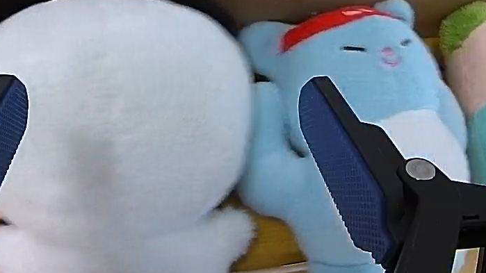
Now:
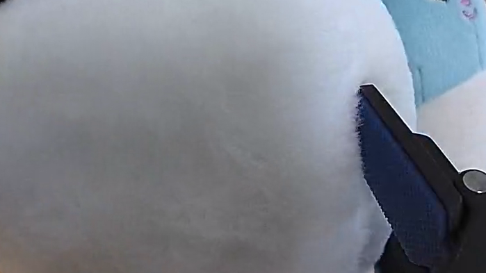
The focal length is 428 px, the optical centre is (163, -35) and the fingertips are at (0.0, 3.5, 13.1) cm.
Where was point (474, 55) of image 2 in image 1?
[393, 96]
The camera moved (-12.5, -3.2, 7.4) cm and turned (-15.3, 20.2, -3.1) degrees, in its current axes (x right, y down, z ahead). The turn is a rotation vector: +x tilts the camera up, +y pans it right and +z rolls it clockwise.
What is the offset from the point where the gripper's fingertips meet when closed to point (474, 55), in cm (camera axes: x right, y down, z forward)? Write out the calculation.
Same point in image 1: (393, 96)
Lens distortion: too large to triangulate
Estimated depth ~ 18.3 cm
Right of the camera ~ 16.8 cm
Down from the camera ~ 4.8 cm
From the fingertips = (right, down, depth) - fingertips = (16.8, 4.8, 18.3) - (0.0, 3.5, 13.1) = (16.8, 1.3, 5.2) cm
Would closing now pinch that exact spot? no
